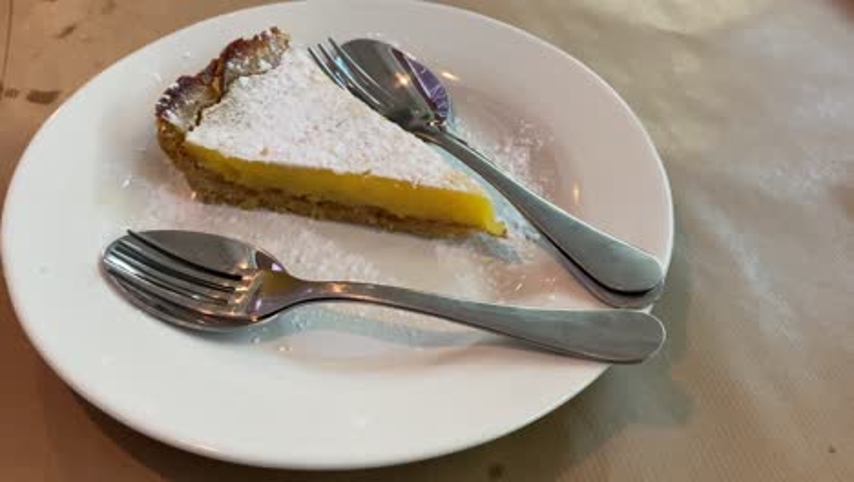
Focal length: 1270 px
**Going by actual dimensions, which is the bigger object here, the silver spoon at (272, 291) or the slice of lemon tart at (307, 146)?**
The silver spoon is the larger one.

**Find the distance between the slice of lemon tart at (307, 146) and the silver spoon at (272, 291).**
Around 0.071 meters.

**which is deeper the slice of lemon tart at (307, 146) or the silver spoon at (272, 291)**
the slice of lemon tart

